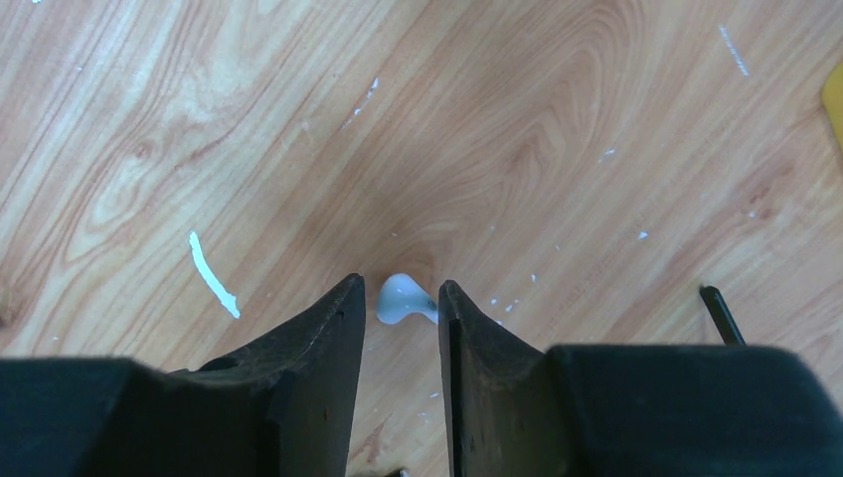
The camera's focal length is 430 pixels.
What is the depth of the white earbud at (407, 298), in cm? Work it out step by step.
Actual span ≈ 2.0 cm
Edges: (377, 299), (430, 298)
Span in the image = √((430 − 377)² + (299 − 298)²) = 53 px
Depth = focal length × actual span ÷ span in the image = 430 × 2.0 ÷ 53 = 16.2 cm
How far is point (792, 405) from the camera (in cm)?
3.1
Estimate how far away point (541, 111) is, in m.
0.143
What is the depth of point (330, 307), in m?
0.112
